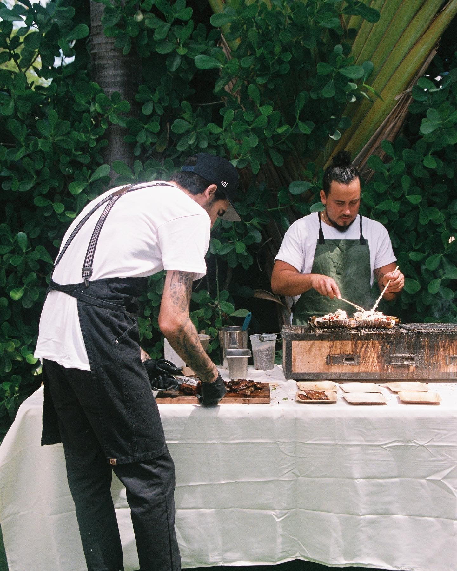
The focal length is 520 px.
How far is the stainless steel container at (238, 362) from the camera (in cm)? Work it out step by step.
Edge pixels: (238, 348), (238, 378)
Actual size ≈ 13.4 cm
Size in pixels = 378 - 348 = 30 px
Depth = focal length · actual size / size in pixels = 520 · 13.4 / 30 = 232.3 cm
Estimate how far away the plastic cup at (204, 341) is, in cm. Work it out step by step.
Edge pixels: (199, 333), (206, 351)
Actual size ≈ 9.2 cm
Size in pixels = √((206 - 199)² + (351 - 333)²) = 19 px
Depth = focal length · actual size / size in pixels = 520 · 9.2 / 19 = 251.8 cm
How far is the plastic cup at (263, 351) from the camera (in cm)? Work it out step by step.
Edge pixels: (264, 333), (264, 370)
Actual size ≈ 17.6 cm
Size in pixels = 370 - 333 = 37 px
Depth = focal length · actual size / size in pixels = 520 · 17.6 / 37 = 247.4 cm
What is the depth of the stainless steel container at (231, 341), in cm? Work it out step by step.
Edge pixels: (226, 326), (226, 368)
Actual size ≈ 19.6 cm
Size in pixels = 368 - 326 = 42 px
Depth = focal length · actual size / size in pixels = 520 · 19.6 / 42 = 242.7 cm
